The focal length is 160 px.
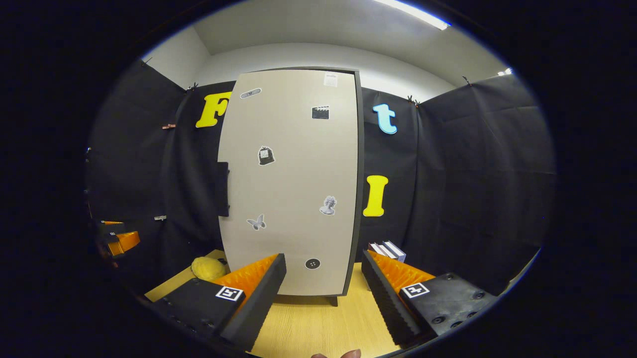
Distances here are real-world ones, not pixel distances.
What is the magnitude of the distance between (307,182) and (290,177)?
3.6 centimetres

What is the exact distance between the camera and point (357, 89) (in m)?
0.325

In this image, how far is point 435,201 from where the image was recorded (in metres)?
0.712

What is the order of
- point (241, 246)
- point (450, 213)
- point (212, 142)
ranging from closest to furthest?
point (241, 246), point (450, 213), point (212, 142)

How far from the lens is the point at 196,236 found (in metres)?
0.711

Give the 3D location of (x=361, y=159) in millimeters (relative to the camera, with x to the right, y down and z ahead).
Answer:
(88, -56, 324)

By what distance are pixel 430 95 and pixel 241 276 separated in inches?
66.75

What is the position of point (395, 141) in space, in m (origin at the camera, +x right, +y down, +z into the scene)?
(0.462, -0.283, 0.856)

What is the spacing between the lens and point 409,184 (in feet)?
2.863

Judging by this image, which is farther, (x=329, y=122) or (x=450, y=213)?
(x=450, y=213)

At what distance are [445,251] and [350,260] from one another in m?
0.668

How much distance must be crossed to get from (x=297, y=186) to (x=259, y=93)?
27.1 cm

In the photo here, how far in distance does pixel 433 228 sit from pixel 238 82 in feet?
3.637

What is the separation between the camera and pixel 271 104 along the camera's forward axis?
0.308 meters

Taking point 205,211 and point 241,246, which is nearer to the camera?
point 241,246

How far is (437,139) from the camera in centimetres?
71.7

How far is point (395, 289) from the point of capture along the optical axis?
2.78 inches

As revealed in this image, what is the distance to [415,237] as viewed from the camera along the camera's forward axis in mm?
796

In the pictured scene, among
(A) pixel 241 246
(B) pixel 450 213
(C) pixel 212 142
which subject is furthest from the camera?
(C) pixel 212 142

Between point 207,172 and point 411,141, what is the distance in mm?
1247

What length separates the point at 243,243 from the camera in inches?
11.93

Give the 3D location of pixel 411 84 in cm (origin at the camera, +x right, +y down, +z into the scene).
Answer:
(79.7, -96.0, 95.0)

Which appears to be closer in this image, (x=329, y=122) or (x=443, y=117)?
(x=329, y=122)
